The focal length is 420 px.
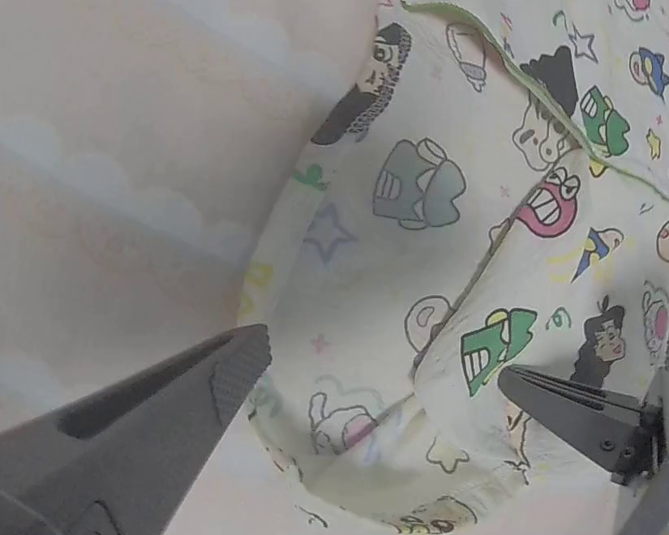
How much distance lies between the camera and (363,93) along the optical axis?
0.155 m

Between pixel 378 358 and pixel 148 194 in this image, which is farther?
pixel 378 358

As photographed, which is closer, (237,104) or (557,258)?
(237,104)

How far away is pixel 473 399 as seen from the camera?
8.09 inches

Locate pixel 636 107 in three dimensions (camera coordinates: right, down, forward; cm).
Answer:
(20.3, -10.0, 22.2)

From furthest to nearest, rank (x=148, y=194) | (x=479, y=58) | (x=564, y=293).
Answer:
(x=564, y=293) > (x=479, y=58) > (x=148, y=194)

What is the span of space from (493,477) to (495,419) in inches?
1.41

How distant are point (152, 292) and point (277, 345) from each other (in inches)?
2.02

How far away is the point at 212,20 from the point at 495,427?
23.2 cm

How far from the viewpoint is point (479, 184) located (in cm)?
20.0

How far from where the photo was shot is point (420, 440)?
0.666ft

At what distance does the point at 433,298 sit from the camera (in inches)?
7.77

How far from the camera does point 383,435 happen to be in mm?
197

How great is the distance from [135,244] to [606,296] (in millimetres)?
258

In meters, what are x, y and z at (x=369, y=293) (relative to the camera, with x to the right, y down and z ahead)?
(0.015, 0.011, 0.187)

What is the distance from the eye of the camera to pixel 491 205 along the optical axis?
0.667ft

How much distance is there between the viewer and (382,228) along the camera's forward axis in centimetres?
18.6

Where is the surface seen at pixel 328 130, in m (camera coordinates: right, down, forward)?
(-0.004, -0.055, 0.168)

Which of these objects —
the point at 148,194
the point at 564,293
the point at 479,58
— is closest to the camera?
the point at 148,194

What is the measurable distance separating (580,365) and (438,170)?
0.499 ft

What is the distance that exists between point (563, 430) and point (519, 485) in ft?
0.214

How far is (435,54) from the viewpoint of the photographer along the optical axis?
0.171 m

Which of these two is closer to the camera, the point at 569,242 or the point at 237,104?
the point at 237,104
